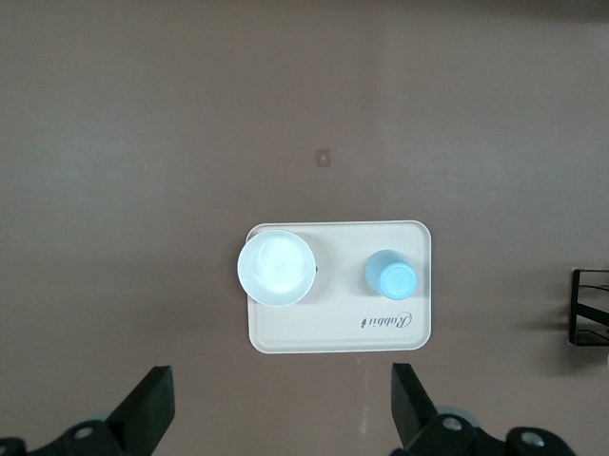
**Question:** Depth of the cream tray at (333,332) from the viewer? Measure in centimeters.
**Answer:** 62 centimetres.

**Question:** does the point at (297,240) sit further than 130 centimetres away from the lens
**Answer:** No.

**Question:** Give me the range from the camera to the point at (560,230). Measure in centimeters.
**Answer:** 62 centimetres.

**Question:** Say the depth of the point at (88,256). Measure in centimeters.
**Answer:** 61 centimetres.

